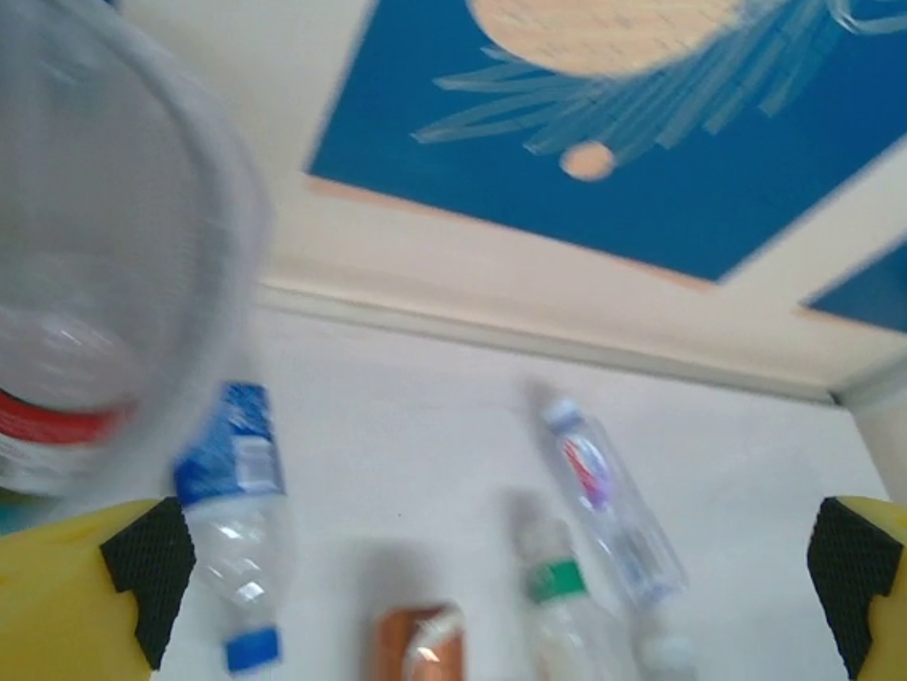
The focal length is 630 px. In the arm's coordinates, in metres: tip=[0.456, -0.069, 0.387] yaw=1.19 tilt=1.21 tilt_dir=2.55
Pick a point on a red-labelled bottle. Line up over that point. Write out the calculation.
Red-labelled bottle: at (20, 442)
Spot straight below the gripper: below the picture
Gap right in the picture ≈ -0.100 m
Gap up in the picture ≈ 0.076 m
Picture right, in the arm's axes = (cos(yaw), sin(yaw)) = (cos(1.19), sin(1.19)) = (0.372, 0.928)
Picture up, in the arm's axes = (-sin(yaw), cos(yaw)) = (-0.928, 0.372)
Move = gap right × picture right + gap up × picture up = -0.100 × (0.372, 0.928) + 0.076 × (-0.928, 0.372) = (-0.108, -0.065) m
New position = tip + move = (0.456, -0.069) + (-0.108, -0.065) = (0.348, -0.134) m
Distance to move = √((-0.108)² + (-0.065)²) = 0.126 m
Lined up to begin with (within 0.02 m)? 0.126 ≥ 0.02, so no
